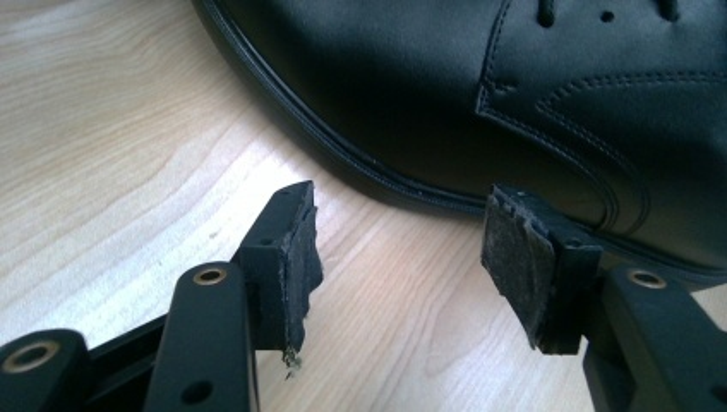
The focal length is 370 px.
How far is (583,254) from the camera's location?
0.071 m

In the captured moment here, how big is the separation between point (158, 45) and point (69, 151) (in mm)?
59

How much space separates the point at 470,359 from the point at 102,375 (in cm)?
12.9

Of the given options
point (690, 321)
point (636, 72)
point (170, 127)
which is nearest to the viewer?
point (690, 321)

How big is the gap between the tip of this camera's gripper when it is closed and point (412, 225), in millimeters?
55

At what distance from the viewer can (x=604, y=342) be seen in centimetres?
7.0

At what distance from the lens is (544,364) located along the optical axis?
159mm

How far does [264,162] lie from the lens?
0.507 feet

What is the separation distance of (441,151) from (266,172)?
0.071 metres

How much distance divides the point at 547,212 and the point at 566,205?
0.166 feet

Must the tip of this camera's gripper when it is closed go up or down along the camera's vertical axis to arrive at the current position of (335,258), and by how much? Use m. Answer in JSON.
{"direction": "down", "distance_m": 0.019}

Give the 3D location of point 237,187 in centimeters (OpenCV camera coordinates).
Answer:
(-5.0, -0.7, 14.7)

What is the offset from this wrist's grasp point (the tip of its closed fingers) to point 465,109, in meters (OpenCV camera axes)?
(0.024, -0.034, 0.011)

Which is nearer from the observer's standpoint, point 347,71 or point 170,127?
point 347,71

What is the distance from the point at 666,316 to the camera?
0.059 meters

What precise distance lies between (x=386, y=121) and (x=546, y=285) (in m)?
0.078

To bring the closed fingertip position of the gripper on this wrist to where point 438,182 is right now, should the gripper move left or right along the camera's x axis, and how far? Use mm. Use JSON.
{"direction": "right", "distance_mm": 19}

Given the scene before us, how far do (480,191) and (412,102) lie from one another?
0.044 meters

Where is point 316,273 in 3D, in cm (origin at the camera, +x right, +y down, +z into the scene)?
(-1.5, 2.1, 11.6)

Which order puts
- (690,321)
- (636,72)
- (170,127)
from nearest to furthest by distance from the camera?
(690,321) < (636,72) < (170,127)

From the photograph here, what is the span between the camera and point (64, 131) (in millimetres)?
135

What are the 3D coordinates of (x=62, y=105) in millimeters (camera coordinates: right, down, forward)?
(-113, -38, 138)

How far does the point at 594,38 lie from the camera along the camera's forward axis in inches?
4.46

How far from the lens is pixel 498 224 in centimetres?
9.9

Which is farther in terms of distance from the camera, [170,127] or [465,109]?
[170,127]

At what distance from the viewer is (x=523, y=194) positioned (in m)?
0.096
